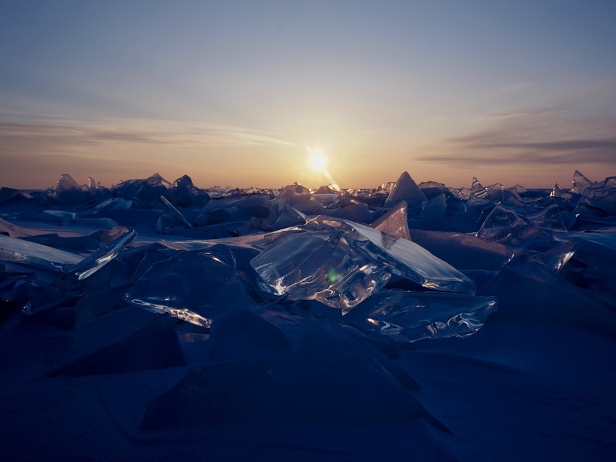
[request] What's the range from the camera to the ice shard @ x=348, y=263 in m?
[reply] 2.17m
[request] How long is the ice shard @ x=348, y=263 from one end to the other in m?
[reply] 1.00m
